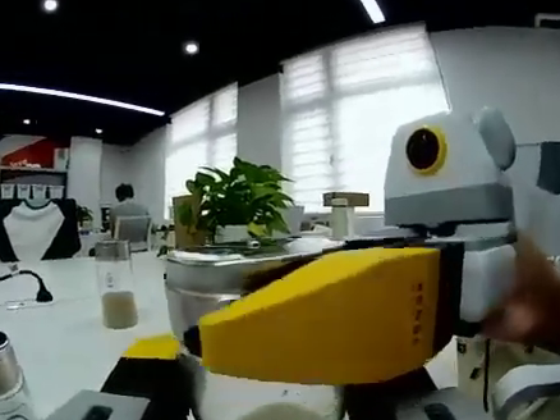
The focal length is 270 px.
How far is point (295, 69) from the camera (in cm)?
266.6
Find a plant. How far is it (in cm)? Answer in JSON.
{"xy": [244, 195], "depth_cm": 87.1}
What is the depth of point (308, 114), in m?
2.591
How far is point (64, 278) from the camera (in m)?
0.546
